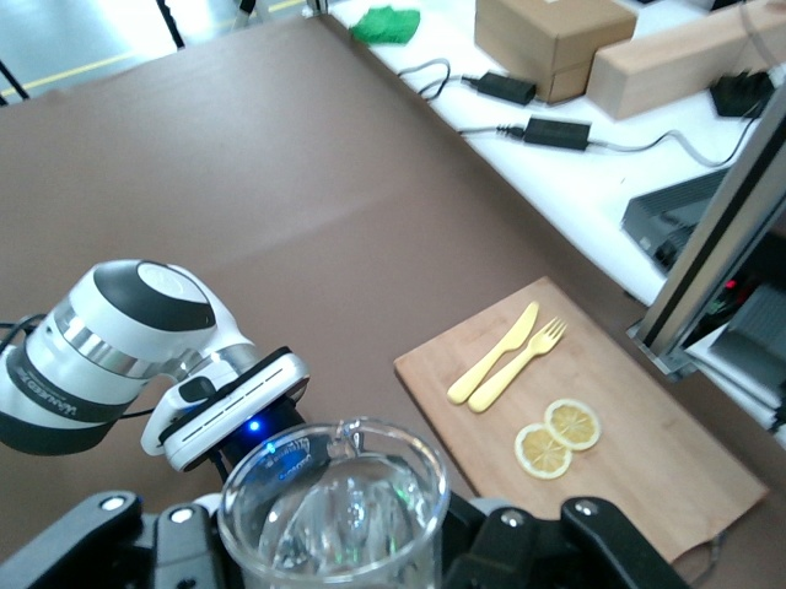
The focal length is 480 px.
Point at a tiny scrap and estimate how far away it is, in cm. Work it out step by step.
Position in the image: (383, 25)
Endpoints: (355, 25), (418, 25)
Apparent size = 418 - 355 = 63 px
Actual size ≈ 15.1 cm
Distance = focal length · actual size / apparent size = 480 · 15.1 / 63 = 115.0 cm
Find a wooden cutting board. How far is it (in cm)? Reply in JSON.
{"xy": [656, 463], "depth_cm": 48.7}
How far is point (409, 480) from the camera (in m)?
0.13
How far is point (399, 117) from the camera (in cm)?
92.3
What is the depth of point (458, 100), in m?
0.94
